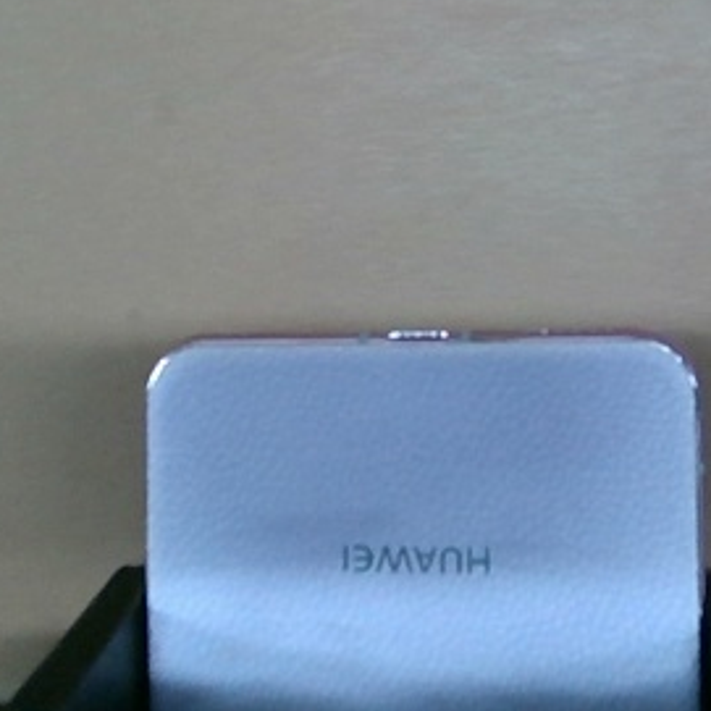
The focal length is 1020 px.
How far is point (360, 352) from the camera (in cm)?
13.3
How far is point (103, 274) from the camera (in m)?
0.152
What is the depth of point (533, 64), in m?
0.149
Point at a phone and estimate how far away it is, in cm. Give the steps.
Location: (423, 539)
Edge pixels: (150, 586), (701, 586)
Size in pixels = 701 - 150 = 551 px
True size ≈ 7.1 cm
Depth = focal length × true size / size in pixels = 1020 × 7.1 / 551 = 13.1 cm
